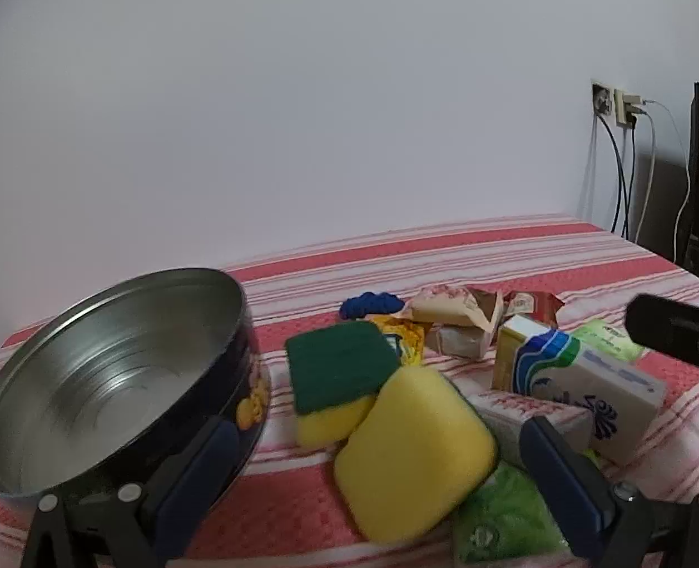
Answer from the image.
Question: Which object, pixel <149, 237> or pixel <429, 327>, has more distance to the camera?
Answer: pixel <149, 237>

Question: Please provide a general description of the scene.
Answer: A table covered with a red and white striped cloth holds a round metal container, sponges, small boxes and several wrapped or packaged items. A plain, pale wall stands behind the table, with electrical outlets and cables at the right. Parts of a dark gripper are visible at the edges of the view.

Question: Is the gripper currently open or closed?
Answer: The gripper is open.

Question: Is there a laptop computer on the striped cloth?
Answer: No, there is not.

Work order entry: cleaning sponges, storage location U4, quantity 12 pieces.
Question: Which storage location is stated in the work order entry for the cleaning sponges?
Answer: The stated storage location is U4.

